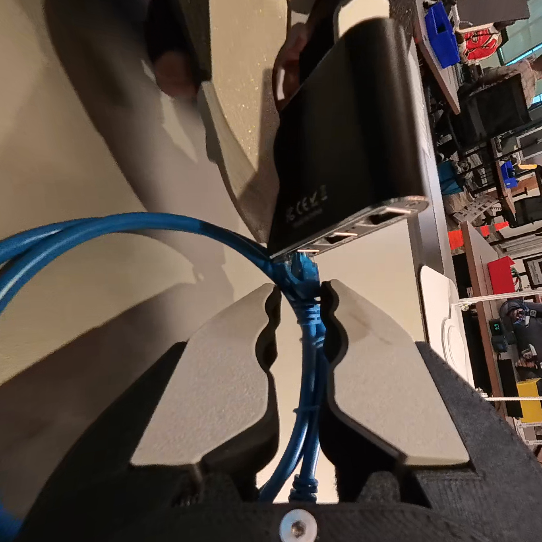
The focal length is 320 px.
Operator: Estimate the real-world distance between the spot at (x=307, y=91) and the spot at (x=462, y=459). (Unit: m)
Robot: 0.112 metres
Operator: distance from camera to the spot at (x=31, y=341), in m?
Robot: 0.122 metres
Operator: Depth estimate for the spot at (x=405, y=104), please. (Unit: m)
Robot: 0.089 metres
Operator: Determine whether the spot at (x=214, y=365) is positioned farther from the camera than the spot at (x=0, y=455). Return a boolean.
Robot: false
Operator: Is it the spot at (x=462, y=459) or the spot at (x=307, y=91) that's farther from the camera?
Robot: the spot at (x=307, y=91)
